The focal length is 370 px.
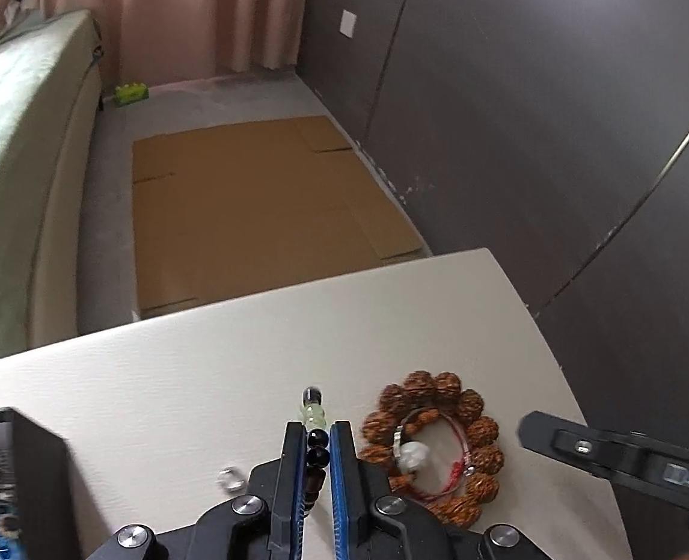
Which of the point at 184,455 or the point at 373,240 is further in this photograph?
the point at 373,240

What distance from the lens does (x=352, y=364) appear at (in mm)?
211

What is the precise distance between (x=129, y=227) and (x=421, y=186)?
0.725 meters

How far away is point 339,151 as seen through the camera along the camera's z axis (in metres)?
1.116

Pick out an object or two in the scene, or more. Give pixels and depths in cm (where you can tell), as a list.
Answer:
- brown walnut-bead bracelet (439, 449)
- white table (169, 376): 18.3 cm
- small ring (229, 480)

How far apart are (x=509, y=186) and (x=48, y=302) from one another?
800 mm

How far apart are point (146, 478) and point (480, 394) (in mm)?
200

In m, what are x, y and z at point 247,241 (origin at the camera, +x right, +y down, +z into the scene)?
(-0.219, -0.091, 0.825)

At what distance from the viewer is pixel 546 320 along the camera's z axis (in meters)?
0.623

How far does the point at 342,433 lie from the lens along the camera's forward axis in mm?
106

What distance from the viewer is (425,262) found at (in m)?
0.269

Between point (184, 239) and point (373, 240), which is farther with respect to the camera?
point (373, 240)

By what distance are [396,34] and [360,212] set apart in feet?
1.669

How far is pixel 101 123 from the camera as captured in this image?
1.058 meters

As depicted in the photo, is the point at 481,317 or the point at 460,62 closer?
the point at 481,317

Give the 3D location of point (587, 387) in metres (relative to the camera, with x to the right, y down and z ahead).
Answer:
(0.440, 0.172, 0.541)

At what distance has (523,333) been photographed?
0.249 metres

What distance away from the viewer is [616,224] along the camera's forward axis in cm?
45.8
